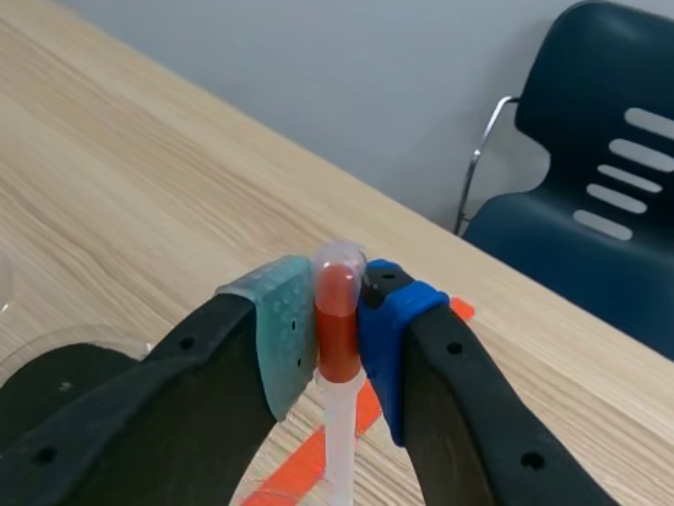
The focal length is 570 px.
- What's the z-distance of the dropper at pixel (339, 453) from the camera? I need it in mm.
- 140 mm
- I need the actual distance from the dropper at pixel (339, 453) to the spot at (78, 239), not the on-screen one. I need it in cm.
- 32.0 cm
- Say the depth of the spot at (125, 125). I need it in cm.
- 51.4 cm
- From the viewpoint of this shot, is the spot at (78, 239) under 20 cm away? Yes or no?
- no
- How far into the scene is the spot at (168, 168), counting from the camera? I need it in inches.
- 18.7 in
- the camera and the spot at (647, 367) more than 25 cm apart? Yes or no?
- yes
